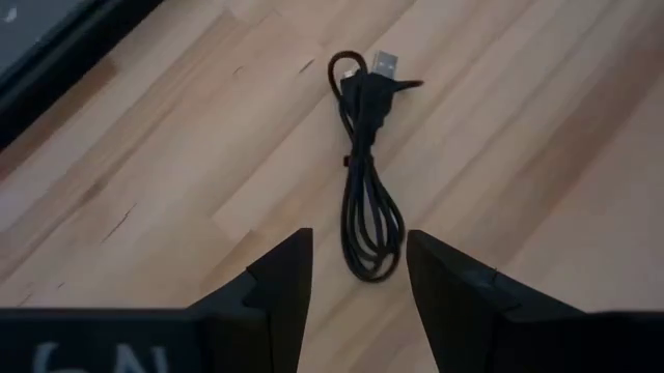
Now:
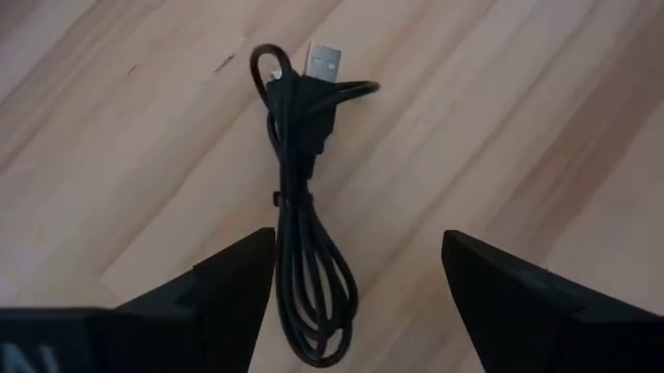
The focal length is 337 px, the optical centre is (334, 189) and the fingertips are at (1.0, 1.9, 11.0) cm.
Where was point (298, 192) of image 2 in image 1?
[364, 154]
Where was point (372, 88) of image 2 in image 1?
[419, 83]
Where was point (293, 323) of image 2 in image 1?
[354, 249]
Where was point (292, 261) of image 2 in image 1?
[355, 207]
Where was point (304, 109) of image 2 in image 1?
[372, 94]
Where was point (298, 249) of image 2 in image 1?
[361, 197]
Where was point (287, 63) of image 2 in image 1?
[363, 63]
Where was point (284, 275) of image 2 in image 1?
[349, 216]
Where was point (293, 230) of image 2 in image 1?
[358, 183]
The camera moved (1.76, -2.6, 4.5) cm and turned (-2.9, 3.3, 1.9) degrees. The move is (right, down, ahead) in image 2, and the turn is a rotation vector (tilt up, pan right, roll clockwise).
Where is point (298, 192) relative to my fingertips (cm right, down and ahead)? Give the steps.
In image 1: (364, 154)
Lens distortion: small
With the camera's turn undone = (364, 154) rotated by (2.9, -3.3, -1.9) degrees = (343, 136)
Parallax in y = 136 - 192 = -56 px
Pixels from centre = 136 - 189 = -53 px
Depth = (focal length · move down - pixels from centre · move ahead) / parallax = (337 · (-2.6) - (-53) · 4.5) / (-56) = (-876.2 - (-238.5)) / (-56) = -637.7 / (-56) = 11.4 cm
Right of the camera = (x - centre x) · depth / focal length = (298 - 334) · 11.4 / 337 = -1.2 cm
Down from the camera = (y - centre y) · depth / focal length = (192 - 189) · 11.4 / 337 = 0.1 cm
From the fingertips = (right, down, depth) - fingertips = (-1.2, 0.1, 11.4) - (1.0, 1.9, 11.0) = (-2.2, -1.8, 0.4) cm
Would the fingertips close on that exact spot? maybe
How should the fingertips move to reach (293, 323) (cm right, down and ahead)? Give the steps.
In image 1: (354, 249)
Lens distortion: small
With the camera's turn undone = (354, 249) rotated by (2.9, -3.3, -1.9) degrees = (336, 231)
Parallax in y = 231 - 323 = -92 px
Pixels from centre = 231 - 189 = 42 px
Depth = (focal length · move down - pixels from centre · move ahead) / parallax = (337 · (-2.6) - 42 · 4.5) / (-92) = (-876.2 - 189) / (-92) = -1065.2 / (-92) = 11.6 cm
Right of the camera = (x - centre x) · depth / focal length = (293 - 334) · 11.6 / 337 = -1.4 cm
Down from the camera = (y - centre y) · depth / focal length = (323 - 189) · 11.6 / 337 = 4.6 cm
From the fingertips = (right, down, depth) - fingertips = (-1.4, 4.6, 11.6) - (1.0, 1.9, 11.0) = (-2.4, 2.7, 0.6) cm
Would the fingertips close on that exact spot? no
